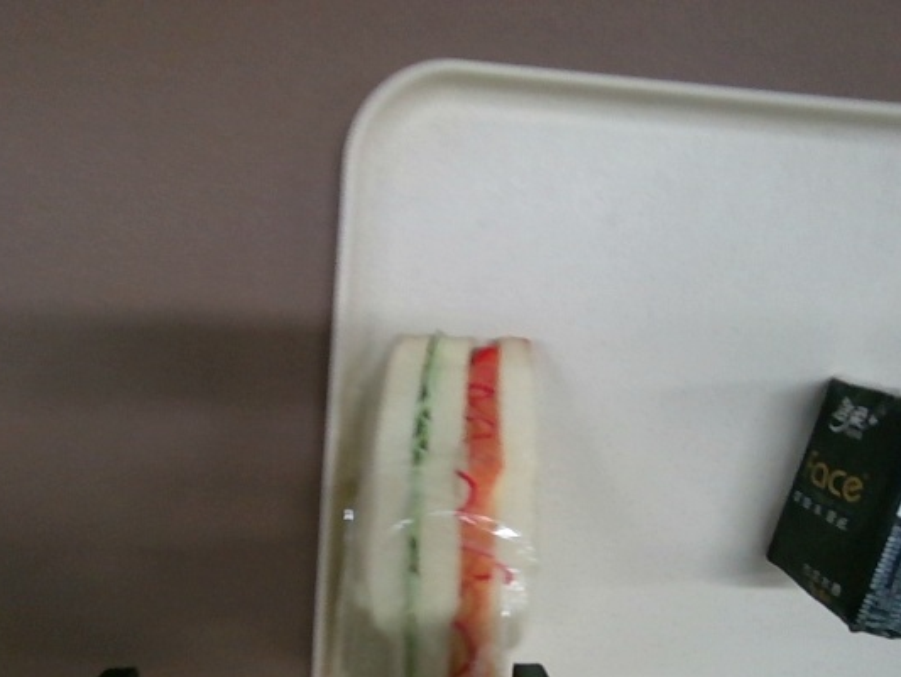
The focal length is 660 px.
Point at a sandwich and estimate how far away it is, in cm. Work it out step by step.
Location: (438, 557)
Endpoints: (344, 569), (533, 582)
Size in the image = √((533 − 344)² + (582 − 569)²) = 189 px
True size ≈ 5.0 cm
Depth = focal length × true size / size in the image = 660 × 5.0 / 189 = 17.5 cm
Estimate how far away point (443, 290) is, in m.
0.234
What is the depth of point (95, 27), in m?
0.219
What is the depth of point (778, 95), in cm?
21.7
